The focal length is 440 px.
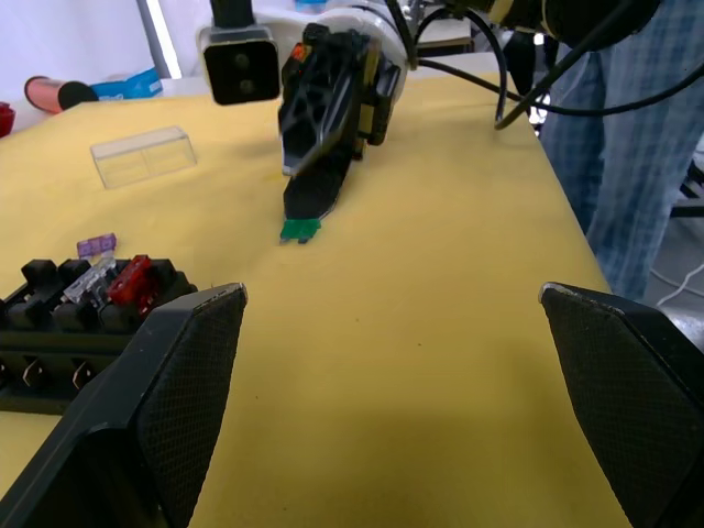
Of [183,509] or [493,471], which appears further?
[493,471]

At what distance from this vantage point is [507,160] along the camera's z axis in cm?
26.9

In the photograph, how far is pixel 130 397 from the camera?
0.058 metres

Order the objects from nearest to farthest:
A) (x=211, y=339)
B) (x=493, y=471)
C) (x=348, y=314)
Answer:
1. (x=211, y=339)
2. (x=493, y=471)
3. (x=348, y=314)

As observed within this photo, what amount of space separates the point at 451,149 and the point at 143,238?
0.658ft

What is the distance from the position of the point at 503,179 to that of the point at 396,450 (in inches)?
7.10

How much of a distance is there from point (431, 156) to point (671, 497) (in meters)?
0.246

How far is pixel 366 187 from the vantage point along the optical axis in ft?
0.842

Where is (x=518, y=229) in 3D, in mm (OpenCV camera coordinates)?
(79, -14, 202)

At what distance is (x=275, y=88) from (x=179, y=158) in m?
0.106

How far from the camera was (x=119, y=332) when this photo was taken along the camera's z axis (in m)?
0.135

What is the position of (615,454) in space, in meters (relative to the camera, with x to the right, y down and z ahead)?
(0.046, 0.034, 0.074)

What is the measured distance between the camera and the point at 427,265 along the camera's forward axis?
0.603ft

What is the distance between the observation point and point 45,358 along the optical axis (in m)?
0.139

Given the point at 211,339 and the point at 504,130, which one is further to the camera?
the point at 504,130

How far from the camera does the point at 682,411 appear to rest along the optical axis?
5.9 centimetres

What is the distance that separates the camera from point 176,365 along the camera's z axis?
66mm

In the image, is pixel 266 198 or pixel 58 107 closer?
pixel 266 198

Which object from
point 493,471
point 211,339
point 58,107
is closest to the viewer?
point 211,339

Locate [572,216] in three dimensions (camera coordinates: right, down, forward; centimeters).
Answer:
(10.7, -2.0, 20.6)

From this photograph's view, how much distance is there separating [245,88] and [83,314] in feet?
0.562

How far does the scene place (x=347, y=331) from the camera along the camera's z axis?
0.155m
